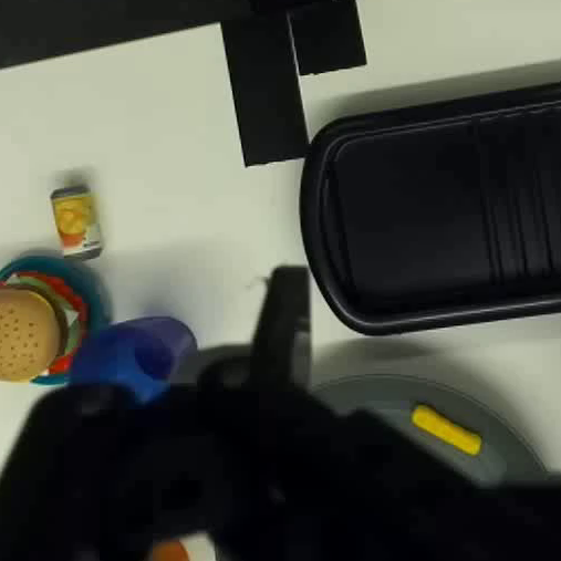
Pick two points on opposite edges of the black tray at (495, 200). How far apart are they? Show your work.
Real size ~ 15.4 cm
Edges: (477, 96), (509, 316)
Size in the image = sqrt((509 - 477)**2 + (316 - 96)**2) = 222 px
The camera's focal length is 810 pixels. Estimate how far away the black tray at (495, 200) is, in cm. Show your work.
Depth = focal length * real size / size in the image = 810 * 15.4 / 222 = 56.2 cm
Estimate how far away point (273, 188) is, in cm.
59.9
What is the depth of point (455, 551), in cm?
7.5
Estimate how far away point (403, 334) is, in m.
0.597
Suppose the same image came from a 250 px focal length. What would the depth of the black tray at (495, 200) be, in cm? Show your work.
Depth = focal length * real size / size in the image = 250 * 15.4 / 222 = 17.3 cm
